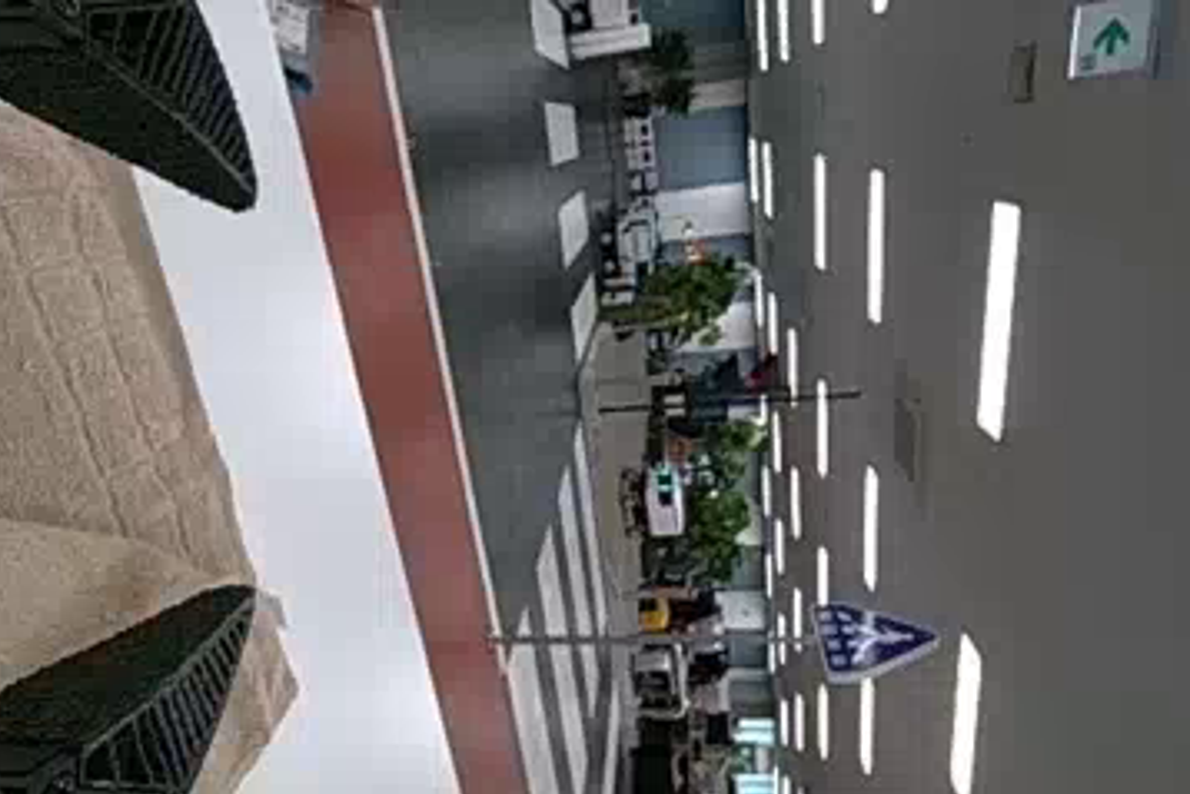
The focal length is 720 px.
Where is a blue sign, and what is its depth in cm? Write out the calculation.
Position in the image: (875, 642)
Edge pixels: (824, 647), (914, 625)
Size in the image = sqrt((914 - 824)^2 + (647 - 625)^2) = 93 px
Actual size ≈ 41.9 cm
Distance from the camera = focal length * actual size / size in the image = 720 * 41.9 / 93 = 324.4 cm
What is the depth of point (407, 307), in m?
3.021
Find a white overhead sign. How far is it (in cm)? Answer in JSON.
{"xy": [1101, 41], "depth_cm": 240.4}
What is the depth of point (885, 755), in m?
6.626
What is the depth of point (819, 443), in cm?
917.4
